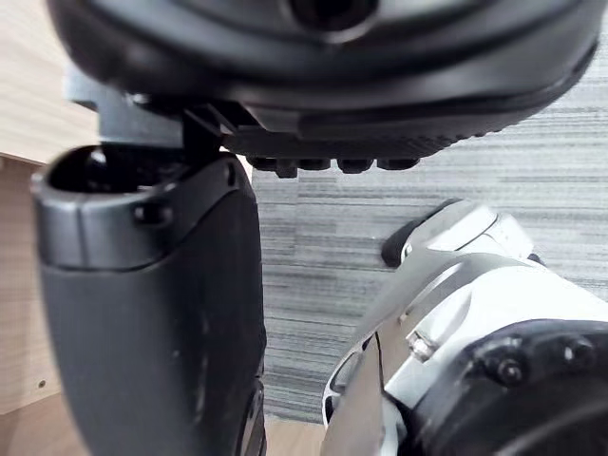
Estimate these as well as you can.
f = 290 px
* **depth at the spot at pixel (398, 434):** 7.5cm
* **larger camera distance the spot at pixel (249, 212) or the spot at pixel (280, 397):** the spot at pixel (280, 397)
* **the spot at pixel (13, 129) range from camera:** 25.1cm
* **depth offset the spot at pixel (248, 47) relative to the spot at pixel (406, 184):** -53.6cm
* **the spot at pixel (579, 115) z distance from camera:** 50.5cm
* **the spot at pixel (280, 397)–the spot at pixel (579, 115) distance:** 78.8cm
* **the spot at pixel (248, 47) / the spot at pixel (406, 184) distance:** 57.8cm
